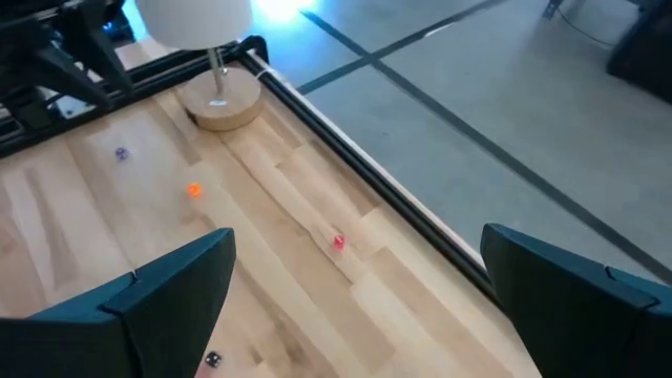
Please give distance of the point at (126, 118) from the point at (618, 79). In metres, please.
Approximately 2.694 metres.
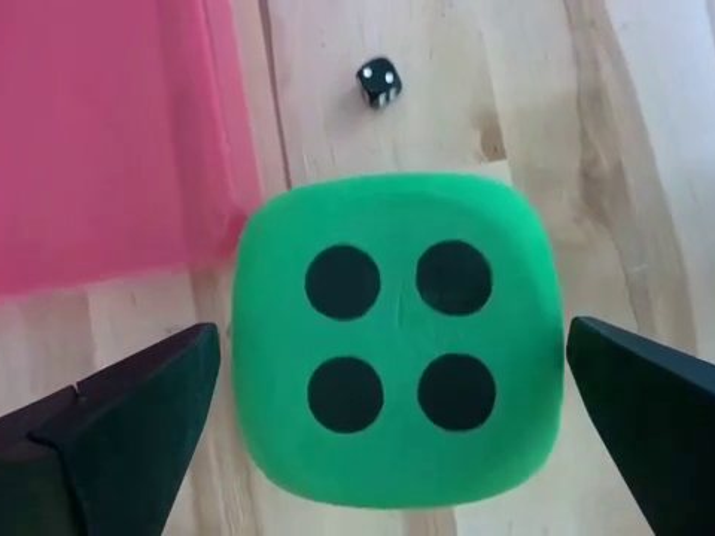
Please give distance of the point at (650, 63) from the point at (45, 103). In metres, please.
Approximately 0.248 metres.
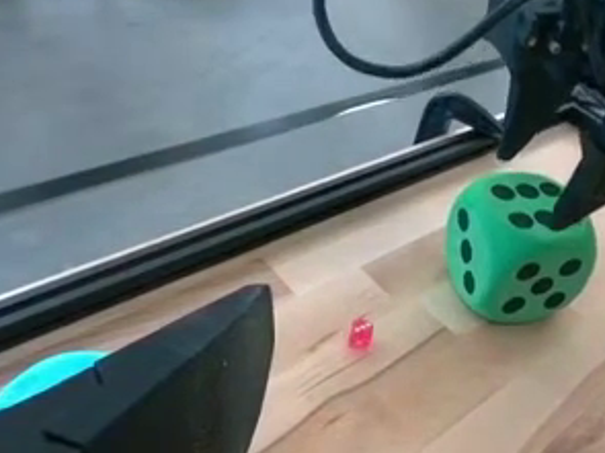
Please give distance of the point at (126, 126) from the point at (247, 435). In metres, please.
Approximately 2.021 metres.
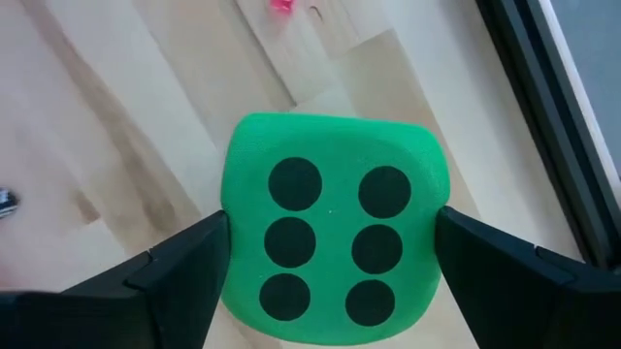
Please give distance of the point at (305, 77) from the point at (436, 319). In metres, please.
Approximately 0.188 metres.
